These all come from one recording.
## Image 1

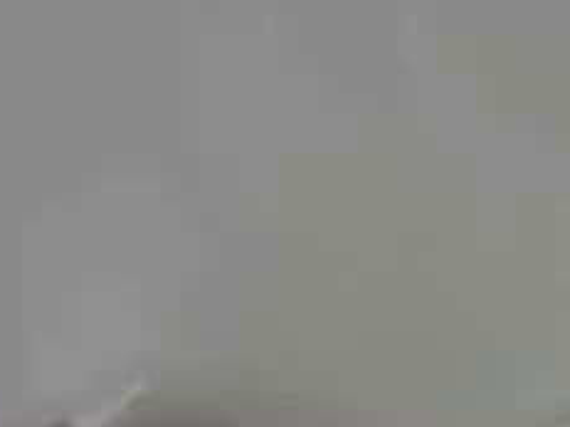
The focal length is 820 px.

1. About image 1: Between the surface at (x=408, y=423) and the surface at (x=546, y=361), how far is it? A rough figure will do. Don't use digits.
fourteen centimetres
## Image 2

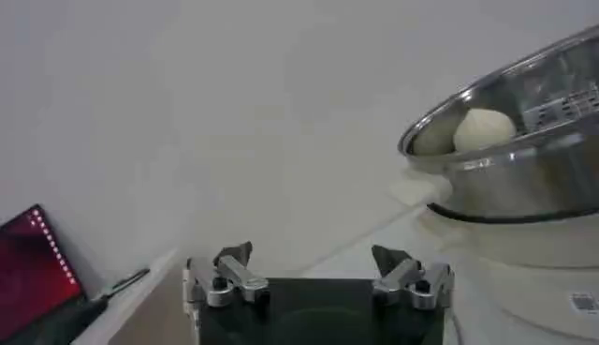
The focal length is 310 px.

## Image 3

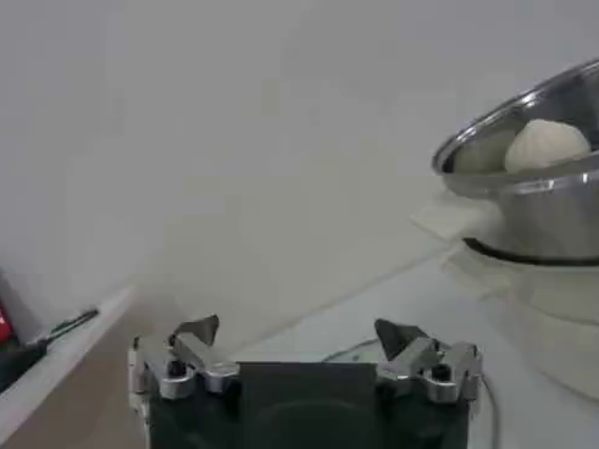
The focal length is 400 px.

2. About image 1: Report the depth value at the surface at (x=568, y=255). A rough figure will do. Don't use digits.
sixty-four centimetres
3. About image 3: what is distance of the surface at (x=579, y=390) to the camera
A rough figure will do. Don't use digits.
thirty-five centimetres
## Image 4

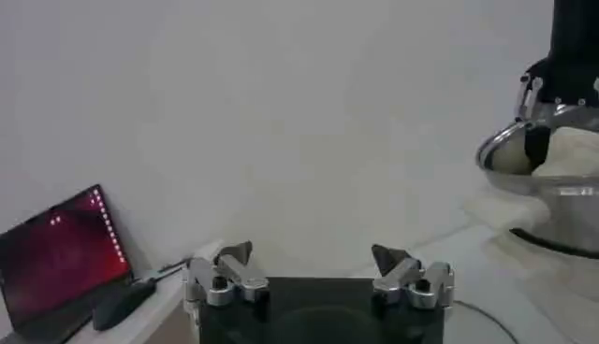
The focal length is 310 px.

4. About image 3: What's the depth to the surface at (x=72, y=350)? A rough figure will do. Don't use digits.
fifty-one centimetres
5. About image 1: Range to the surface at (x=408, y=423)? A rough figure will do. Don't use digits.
seventy-one centimetres
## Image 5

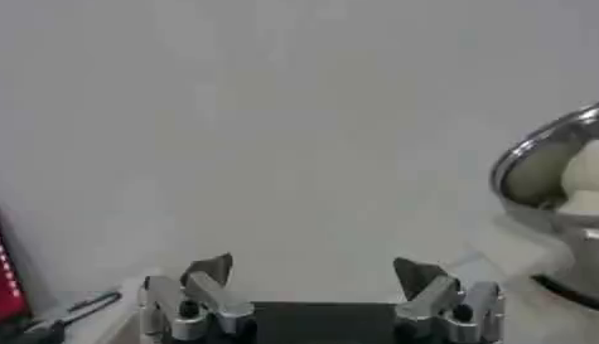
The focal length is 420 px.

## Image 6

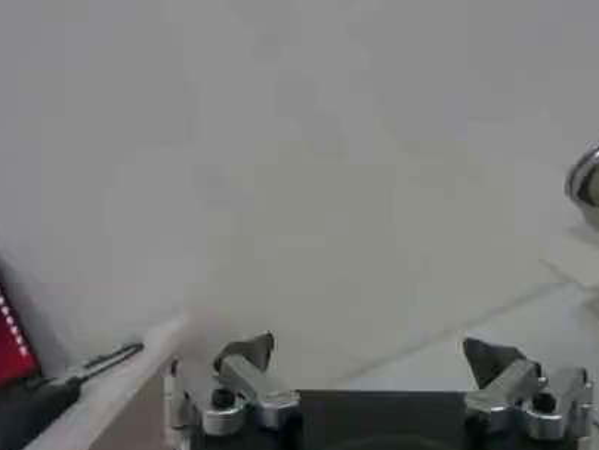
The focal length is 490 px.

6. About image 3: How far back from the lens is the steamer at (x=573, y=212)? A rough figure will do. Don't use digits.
twenty-six centimetres
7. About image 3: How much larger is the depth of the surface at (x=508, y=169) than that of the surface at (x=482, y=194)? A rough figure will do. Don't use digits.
fourteen centimetres
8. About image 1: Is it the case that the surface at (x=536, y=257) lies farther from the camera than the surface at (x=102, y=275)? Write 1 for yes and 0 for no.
0
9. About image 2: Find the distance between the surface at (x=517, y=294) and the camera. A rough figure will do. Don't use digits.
thirty-two centimetres
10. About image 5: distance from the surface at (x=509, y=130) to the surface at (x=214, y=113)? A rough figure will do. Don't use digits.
forty-six centimetres
